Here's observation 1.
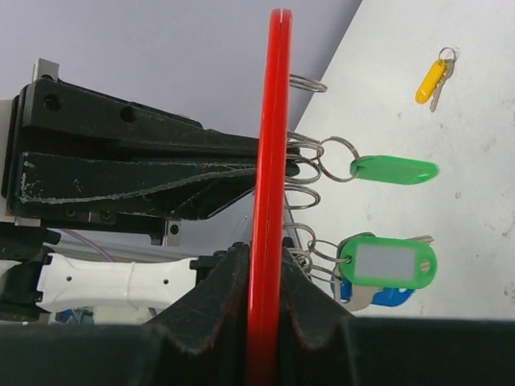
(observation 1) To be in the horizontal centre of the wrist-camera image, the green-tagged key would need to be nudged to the left.
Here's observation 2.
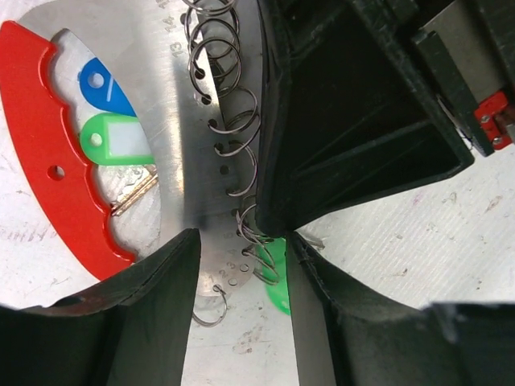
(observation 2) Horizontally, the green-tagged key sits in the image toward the left.
